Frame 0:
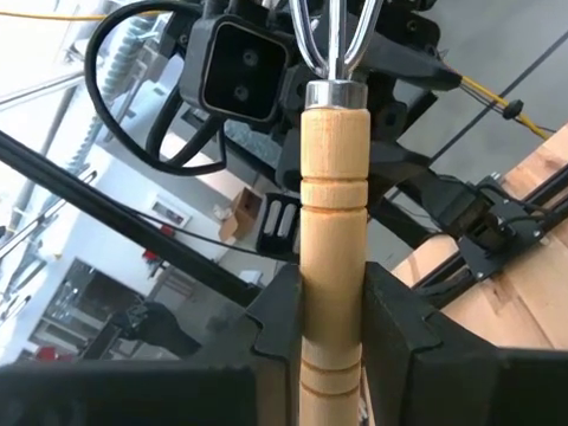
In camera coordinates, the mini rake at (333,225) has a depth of 0.1 m.
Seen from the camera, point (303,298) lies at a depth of 0.1 m.
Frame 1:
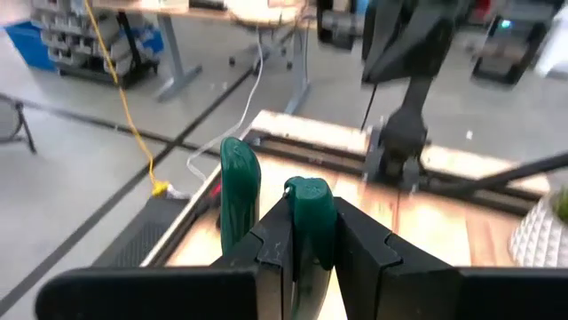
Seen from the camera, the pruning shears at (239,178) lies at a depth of 0.1 m.
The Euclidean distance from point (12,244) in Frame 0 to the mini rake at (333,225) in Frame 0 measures 5.1 m.
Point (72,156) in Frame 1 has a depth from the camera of 2.0 m.
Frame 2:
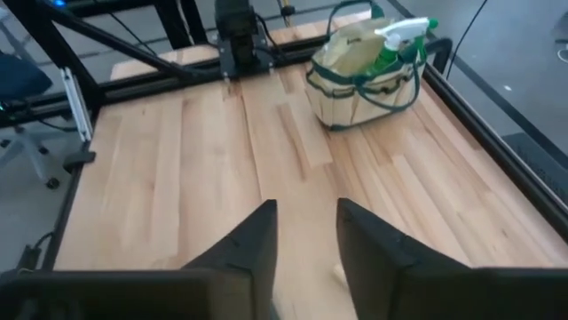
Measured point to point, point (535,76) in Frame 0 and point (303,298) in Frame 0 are 2.8 m apart.
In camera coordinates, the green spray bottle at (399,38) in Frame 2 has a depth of 0.5 m.
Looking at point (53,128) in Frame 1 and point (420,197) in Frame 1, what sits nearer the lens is point (420,197) in Frame 1.
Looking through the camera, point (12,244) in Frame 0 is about 4.2 m away.
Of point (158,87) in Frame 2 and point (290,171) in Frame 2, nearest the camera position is point (290,171) in Frame 2.
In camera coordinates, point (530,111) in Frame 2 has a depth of 1.6 m.
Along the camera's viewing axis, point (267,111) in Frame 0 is 0.2 m out.
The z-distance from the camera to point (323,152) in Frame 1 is 0.7 m.
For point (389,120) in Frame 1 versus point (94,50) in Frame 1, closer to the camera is point (389,120) in Frame 1.
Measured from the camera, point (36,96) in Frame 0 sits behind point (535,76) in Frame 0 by 1.5 m.
